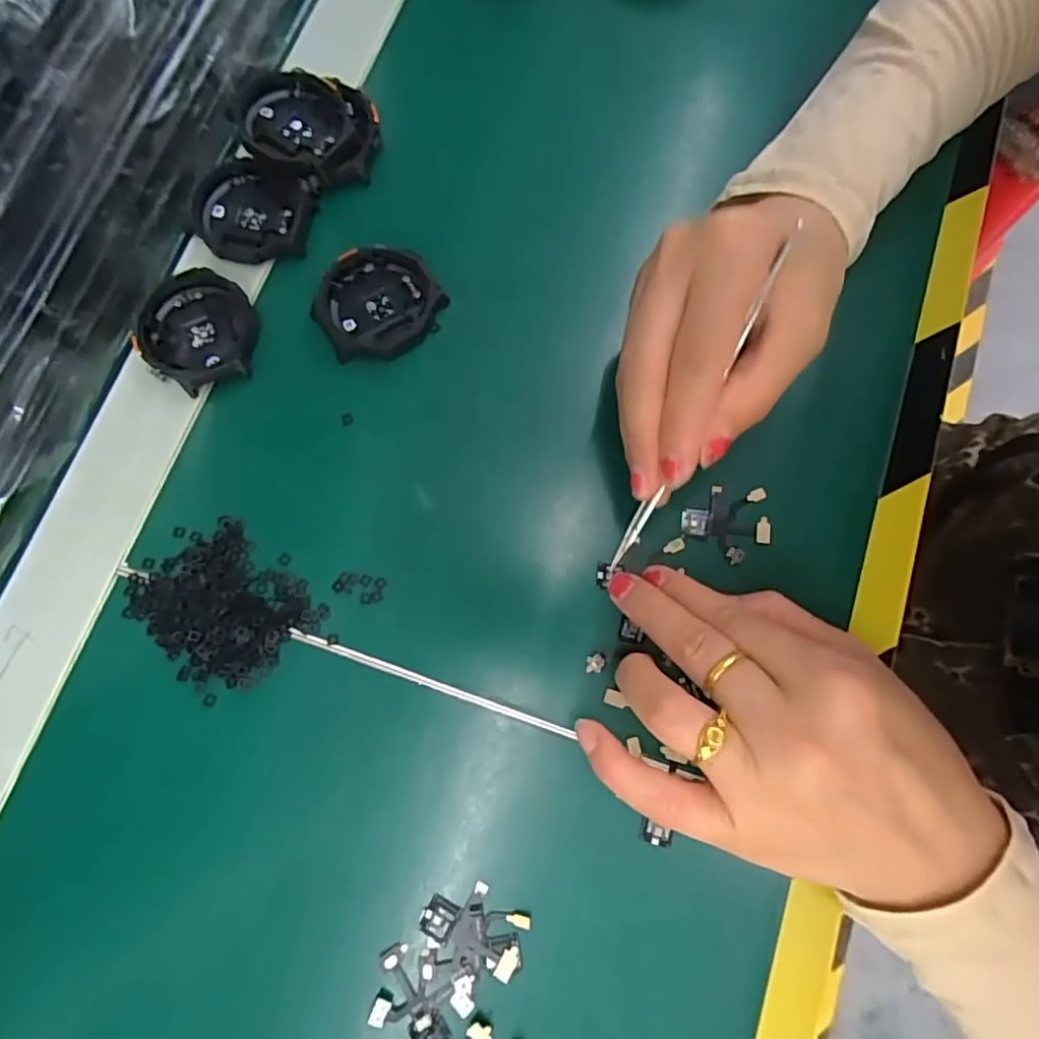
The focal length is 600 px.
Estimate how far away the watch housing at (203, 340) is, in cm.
25.7
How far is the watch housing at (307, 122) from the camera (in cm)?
27.1
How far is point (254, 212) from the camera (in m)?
0.264
